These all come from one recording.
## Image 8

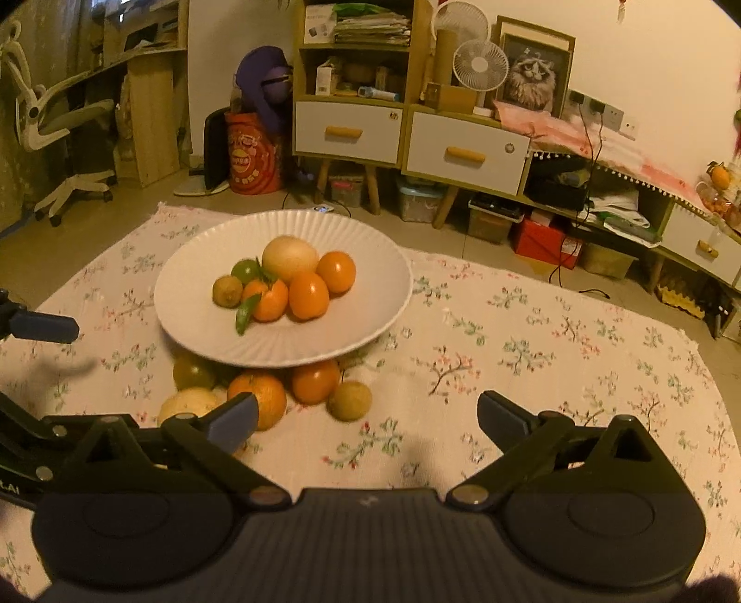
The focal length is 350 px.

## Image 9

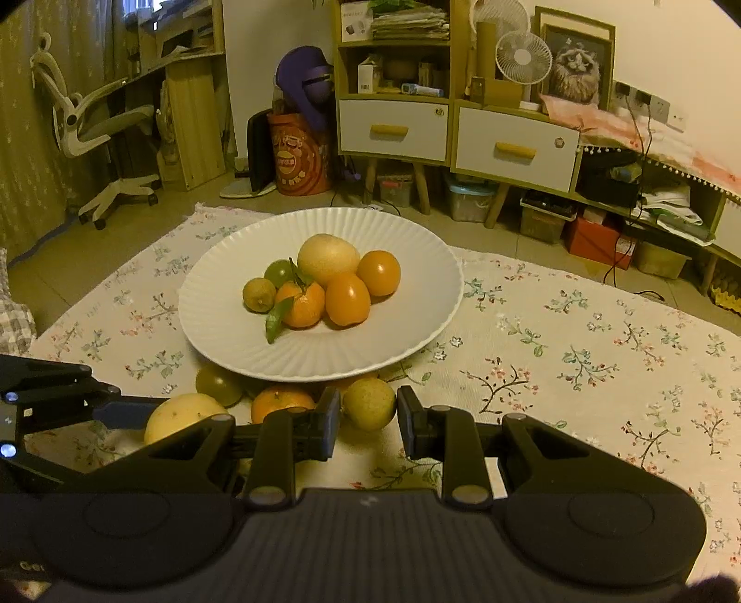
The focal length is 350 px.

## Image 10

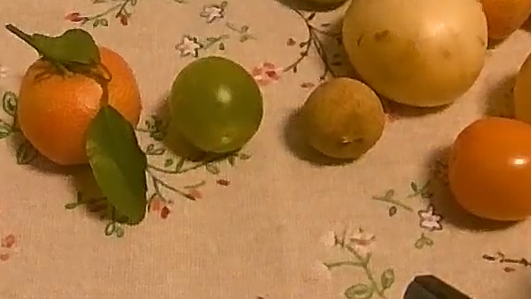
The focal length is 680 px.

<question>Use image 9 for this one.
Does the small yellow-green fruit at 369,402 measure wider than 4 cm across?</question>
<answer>No</answer>
